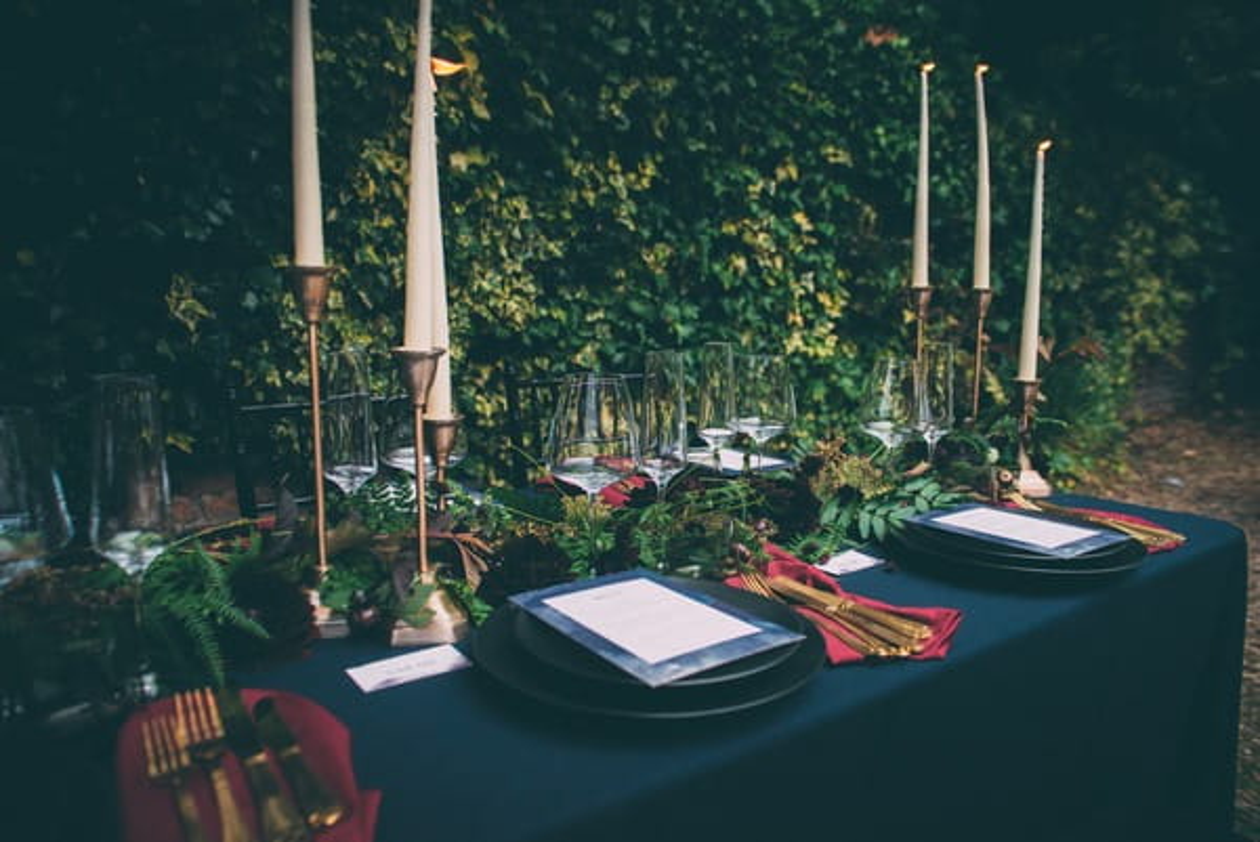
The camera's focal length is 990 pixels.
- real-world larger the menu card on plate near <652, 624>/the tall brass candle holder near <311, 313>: The tall brass candle holder
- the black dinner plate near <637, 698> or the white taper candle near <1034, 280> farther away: The white taper candle
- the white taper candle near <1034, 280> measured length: 30 centimeters
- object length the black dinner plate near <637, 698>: 23 centimeters
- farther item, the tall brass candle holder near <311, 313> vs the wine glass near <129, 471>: The tall brass candle holder
